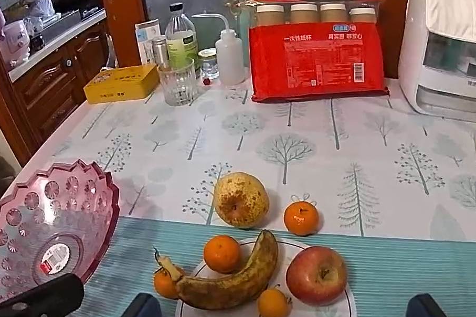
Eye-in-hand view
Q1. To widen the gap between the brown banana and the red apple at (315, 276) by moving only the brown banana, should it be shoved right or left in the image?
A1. Left

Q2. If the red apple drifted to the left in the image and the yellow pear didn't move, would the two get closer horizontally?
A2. Yes

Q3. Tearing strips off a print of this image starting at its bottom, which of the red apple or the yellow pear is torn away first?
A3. The red apple

